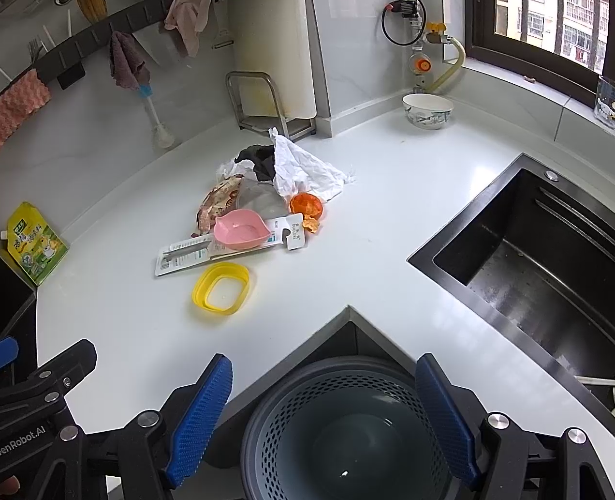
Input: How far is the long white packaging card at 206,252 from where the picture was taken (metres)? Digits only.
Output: 0.397
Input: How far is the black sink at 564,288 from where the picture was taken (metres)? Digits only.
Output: 0.472
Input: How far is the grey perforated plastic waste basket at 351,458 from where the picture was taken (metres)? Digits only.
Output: 0.428
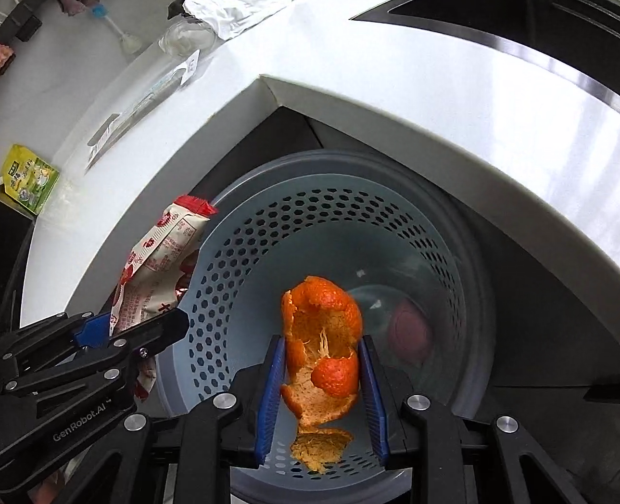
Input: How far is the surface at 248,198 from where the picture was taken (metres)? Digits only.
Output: 0.255
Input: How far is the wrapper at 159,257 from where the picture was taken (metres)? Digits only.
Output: 0.131
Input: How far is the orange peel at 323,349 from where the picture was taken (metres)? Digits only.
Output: 0.110
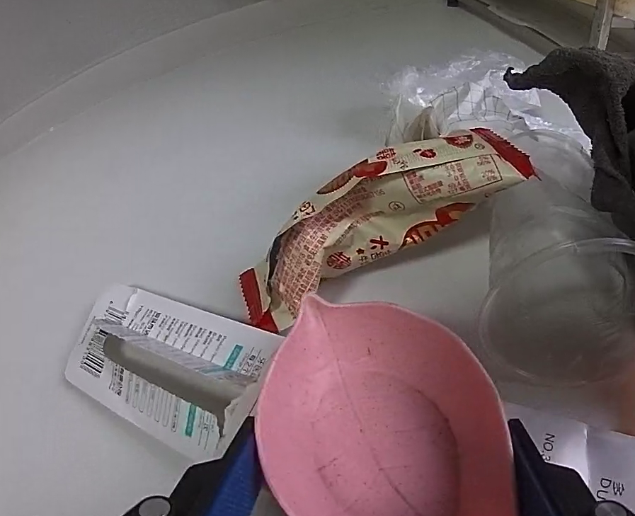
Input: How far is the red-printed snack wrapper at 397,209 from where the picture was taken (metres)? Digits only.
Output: 0.152
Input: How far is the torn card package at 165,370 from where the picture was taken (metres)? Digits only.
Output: 0.171
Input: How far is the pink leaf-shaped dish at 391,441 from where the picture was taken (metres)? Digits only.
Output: 0.109
